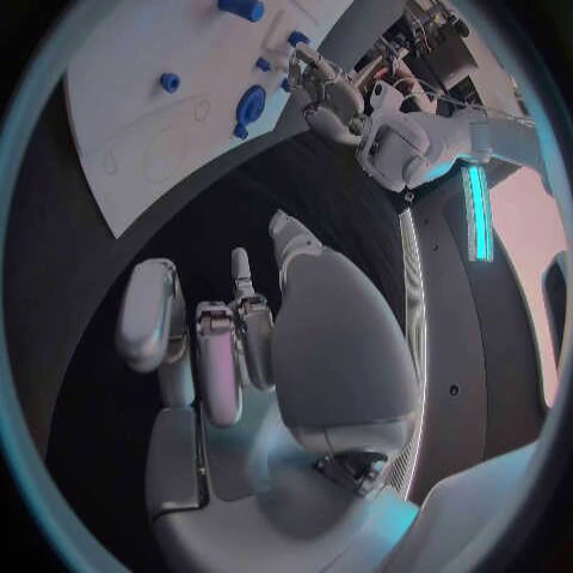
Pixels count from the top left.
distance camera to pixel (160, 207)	20 cm
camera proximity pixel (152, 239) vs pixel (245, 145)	Pixel (152, 239)
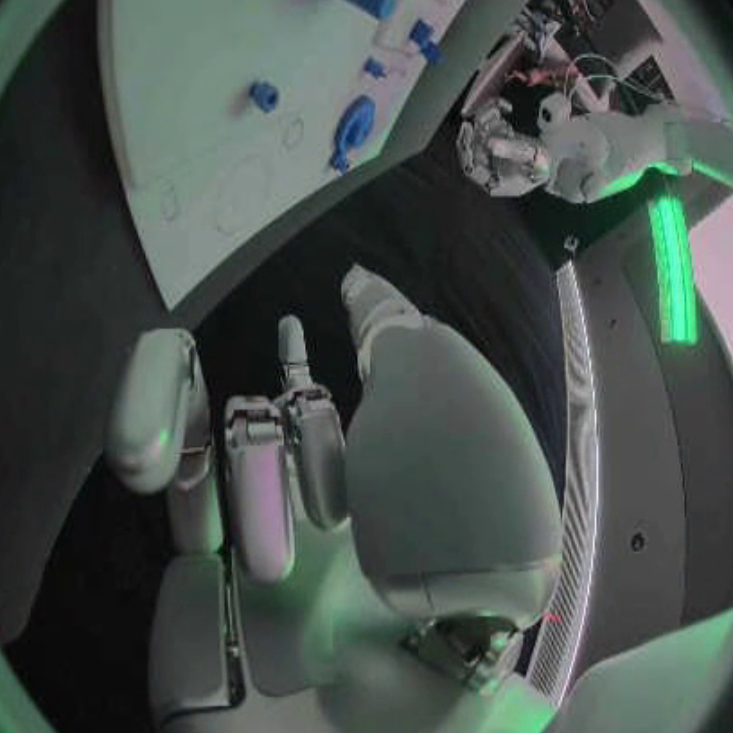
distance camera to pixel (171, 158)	8 cm
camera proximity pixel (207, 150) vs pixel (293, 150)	Pixel (207, 150)
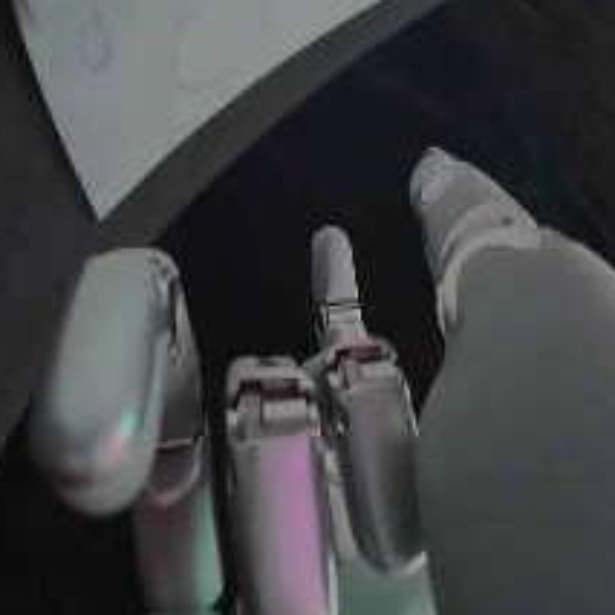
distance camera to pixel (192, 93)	21 cm
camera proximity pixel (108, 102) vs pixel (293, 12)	Pixel (108, 102)
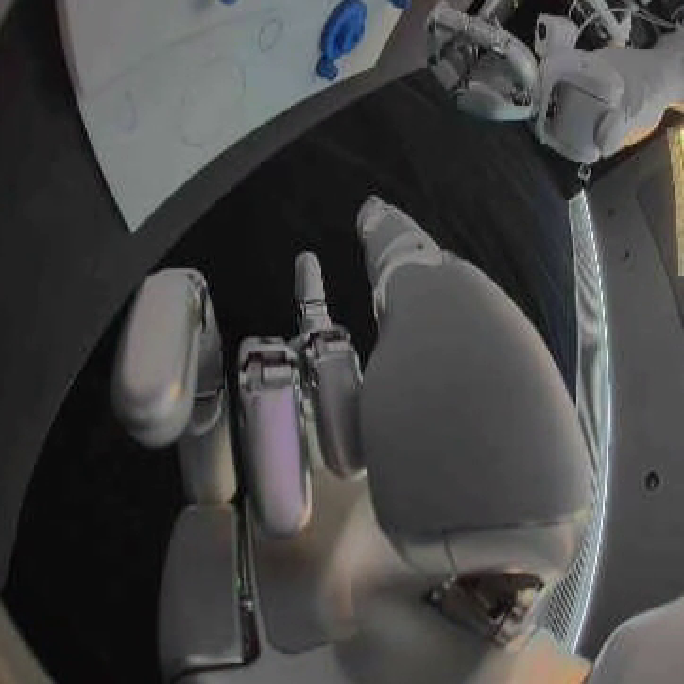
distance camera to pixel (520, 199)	123 cm
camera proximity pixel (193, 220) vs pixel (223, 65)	Pixel (223, 65)
